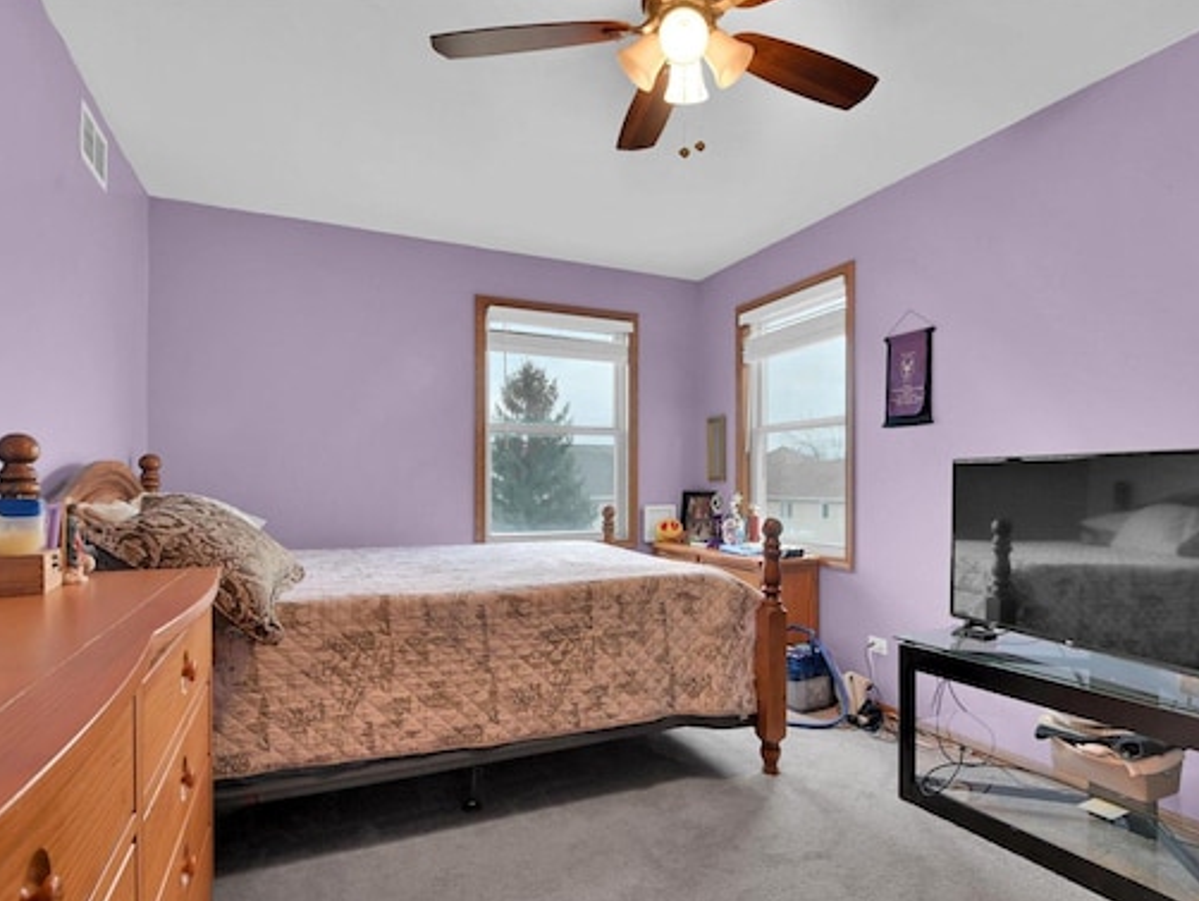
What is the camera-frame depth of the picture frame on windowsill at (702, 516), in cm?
495.3
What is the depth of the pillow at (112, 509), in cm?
201.8
